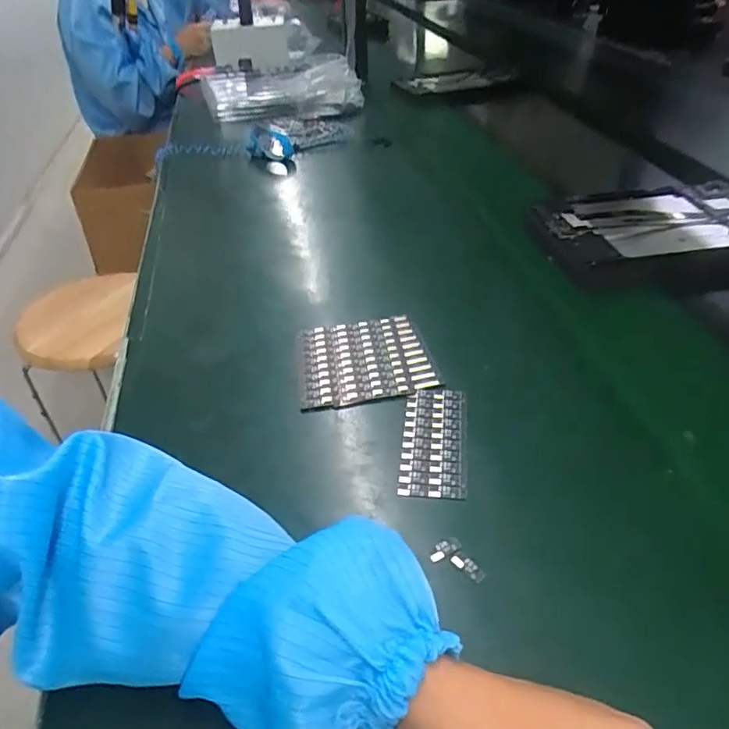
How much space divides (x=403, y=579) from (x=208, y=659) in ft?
0.284

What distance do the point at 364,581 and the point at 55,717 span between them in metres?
0.169

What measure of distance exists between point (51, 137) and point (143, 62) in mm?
296

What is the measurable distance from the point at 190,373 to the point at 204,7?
1463 millimetres

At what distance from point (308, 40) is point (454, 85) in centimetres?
51.4

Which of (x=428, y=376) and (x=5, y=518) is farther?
(x=428, y=376)

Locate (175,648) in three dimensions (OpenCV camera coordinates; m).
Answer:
(-0.080, 0.121, 0.237)

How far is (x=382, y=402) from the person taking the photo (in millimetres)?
424

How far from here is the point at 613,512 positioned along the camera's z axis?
1.260 feet

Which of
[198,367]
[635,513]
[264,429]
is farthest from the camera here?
[198,367]

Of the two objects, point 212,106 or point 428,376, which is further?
point 212,106

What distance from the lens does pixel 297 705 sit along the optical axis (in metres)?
0.201

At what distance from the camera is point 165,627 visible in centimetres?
23.7

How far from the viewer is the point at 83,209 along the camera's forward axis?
1.268 m

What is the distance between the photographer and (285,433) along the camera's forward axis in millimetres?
422

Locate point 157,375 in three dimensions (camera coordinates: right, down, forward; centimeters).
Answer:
(-17.3, 0.9, 46.6)

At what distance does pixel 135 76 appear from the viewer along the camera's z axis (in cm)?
139.5

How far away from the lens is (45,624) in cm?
26.4

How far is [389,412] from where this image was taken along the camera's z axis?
42.7 centimetres

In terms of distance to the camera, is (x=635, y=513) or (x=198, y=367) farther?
(x=198, y=367)

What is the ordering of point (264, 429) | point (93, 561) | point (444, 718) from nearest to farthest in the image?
1. point (444, 718)
2. point (93, 561)
3. point (264, 429)

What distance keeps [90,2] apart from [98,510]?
4.840 ft

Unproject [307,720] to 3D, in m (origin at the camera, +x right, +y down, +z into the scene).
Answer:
(-0.020, 0.128, 0.201)
